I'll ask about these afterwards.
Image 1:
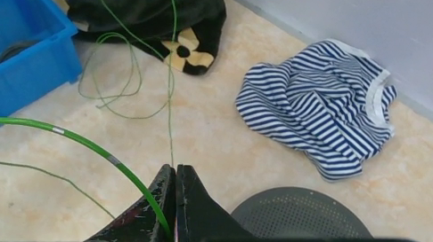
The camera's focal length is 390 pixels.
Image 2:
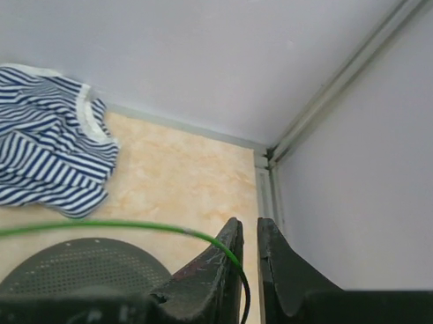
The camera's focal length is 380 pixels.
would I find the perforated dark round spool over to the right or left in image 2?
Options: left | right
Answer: left
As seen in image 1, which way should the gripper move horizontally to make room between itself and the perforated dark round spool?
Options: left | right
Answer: left
